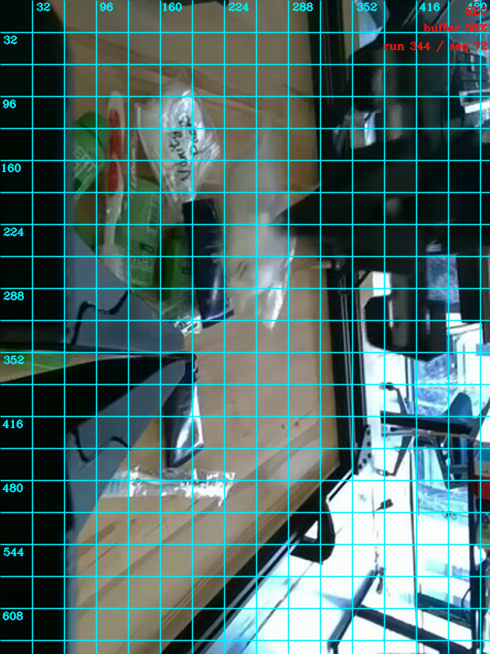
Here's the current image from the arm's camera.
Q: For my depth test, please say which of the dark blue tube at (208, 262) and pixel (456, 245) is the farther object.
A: dark blue tube at (208, 262)
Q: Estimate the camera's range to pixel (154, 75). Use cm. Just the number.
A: 36.3
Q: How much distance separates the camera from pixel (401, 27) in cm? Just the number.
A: 21.9
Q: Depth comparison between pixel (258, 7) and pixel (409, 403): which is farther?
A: pixel (409, 403)
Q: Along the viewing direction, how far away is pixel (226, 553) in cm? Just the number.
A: 45.7
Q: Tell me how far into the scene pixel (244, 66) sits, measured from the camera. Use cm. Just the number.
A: 46.5
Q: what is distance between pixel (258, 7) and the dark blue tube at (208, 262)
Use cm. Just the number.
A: 33.4
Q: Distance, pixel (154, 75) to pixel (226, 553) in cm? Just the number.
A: 45.8
